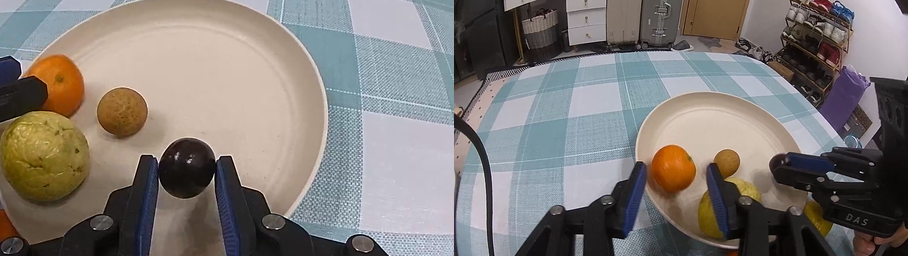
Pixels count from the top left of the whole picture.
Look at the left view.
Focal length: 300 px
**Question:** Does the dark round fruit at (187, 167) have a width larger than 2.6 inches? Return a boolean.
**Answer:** False

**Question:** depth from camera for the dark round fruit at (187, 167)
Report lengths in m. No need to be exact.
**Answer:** I'd say 0.12 metres.

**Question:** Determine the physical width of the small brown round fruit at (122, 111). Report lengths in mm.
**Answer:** My estimate is 30 millimetres.

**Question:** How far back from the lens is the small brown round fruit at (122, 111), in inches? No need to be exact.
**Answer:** Roughly 7 inches from the viewpoint.

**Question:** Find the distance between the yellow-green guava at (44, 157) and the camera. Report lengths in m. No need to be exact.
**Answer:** About 0.14 metres.

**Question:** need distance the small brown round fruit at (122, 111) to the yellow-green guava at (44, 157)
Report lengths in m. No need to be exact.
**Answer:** It comes to 0.05 metres.

